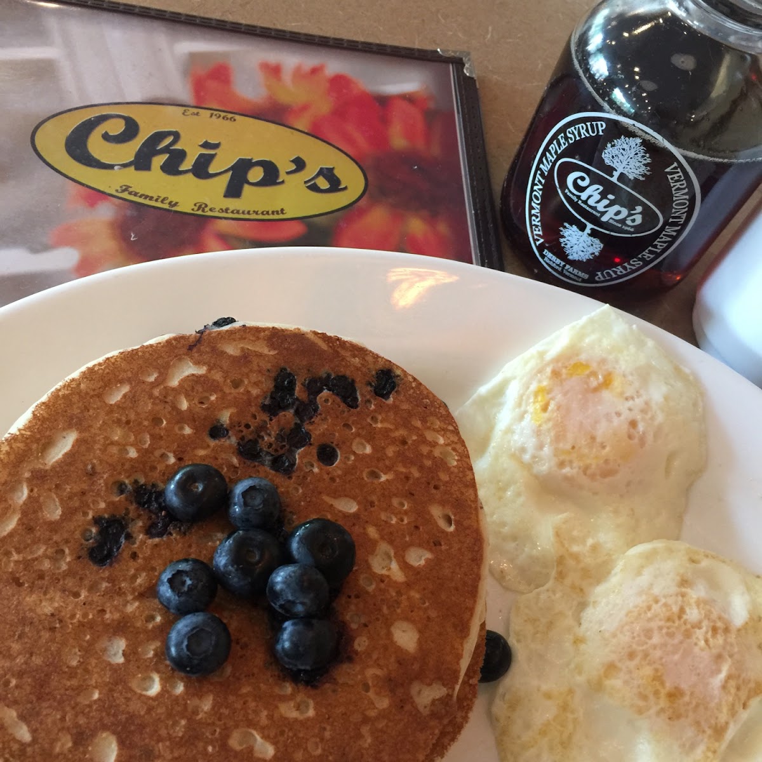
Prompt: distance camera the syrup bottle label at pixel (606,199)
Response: Approx. 30.6 cm

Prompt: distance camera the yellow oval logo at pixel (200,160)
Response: Approx. 37.0 cm

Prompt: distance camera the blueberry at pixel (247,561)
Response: Approx. 24.3 cm

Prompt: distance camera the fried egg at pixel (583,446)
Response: Approx. 29.7 cm

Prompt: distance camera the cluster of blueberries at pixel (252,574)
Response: Approx. 24.3 cm

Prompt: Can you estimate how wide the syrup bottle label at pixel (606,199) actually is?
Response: Approx. 5.0 cm

